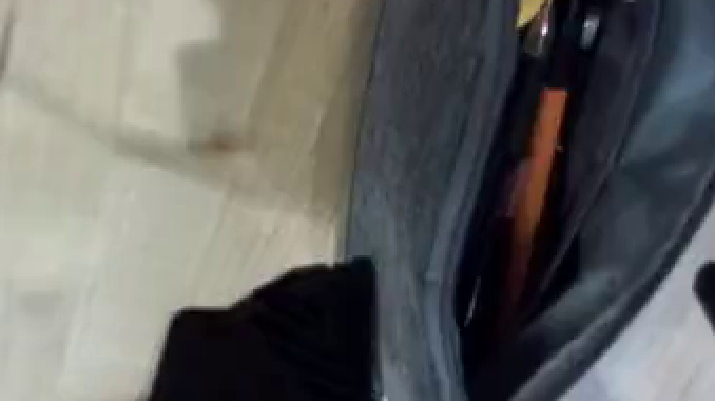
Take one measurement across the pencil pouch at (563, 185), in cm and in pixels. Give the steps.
Actual size ≈ 12.3 cm
Edge pixels: (357, 151), (707, 209)
Apparent size = √((707 − 357)² + (209 − 151)²) = 355 px
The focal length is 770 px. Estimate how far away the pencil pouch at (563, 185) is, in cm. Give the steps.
Depth = focal length × actual size ÷ apparent size = 770 × 12.3 ÷ 355 = 26.7 cm
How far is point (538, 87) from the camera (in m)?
0.274
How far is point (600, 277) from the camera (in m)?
0.268
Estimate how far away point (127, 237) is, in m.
0.314
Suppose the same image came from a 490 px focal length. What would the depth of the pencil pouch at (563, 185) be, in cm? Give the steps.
Depth = focal length × actual size ÷ apparent size = 490 × 12.3 ÷ 355 = 17.0 cm
